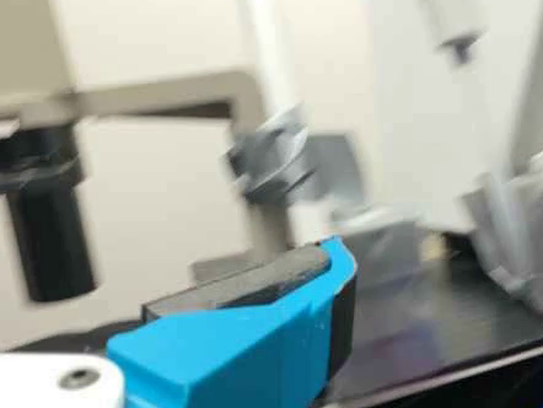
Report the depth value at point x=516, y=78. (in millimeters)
525

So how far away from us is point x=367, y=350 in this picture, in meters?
0.367

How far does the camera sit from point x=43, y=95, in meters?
0.311

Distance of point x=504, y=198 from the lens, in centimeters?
50.7

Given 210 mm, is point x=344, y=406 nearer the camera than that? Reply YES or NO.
NO.

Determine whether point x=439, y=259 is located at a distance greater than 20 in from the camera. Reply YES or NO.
YES.

